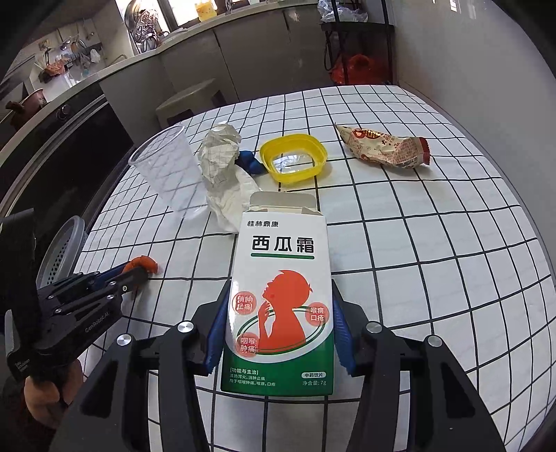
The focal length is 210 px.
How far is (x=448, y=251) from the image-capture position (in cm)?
13.8

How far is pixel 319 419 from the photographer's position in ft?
0.319

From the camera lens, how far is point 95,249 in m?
0.260

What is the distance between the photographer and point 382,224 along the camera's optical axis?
17.0 cm

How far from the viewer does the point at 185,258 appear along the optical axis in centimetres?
19.9

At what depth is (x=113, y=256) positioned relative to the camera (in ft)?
0.772

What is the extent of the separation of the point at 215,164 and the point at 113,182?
73.2 cm

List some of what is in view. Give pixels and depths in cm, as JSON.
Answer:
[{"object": "medicine box", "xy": [279, 306], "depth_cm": 9.5}]

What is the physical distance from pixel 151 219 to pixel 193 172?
107mm

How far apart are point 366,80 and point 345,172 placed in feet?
2.176

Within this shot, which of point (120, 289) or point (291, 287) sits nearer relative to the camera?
point (291, 287)

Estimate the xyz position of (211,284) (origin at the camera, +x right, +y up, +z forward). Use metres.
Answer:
(-0.058, -0.041, 0.175)

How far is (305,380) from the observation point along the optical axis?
0.077 metres

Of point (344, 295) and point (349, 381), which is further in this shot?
point (344, 295)

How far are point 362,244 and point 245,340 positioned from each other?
0.396ft

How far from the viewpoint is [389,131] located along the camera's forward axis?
251 millimetres

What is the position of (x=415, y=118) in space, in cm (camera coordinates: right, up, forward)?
(22.9, 19.9, 26.4)

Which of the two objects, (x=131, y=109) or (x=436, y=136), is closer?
(x=436, y=136)
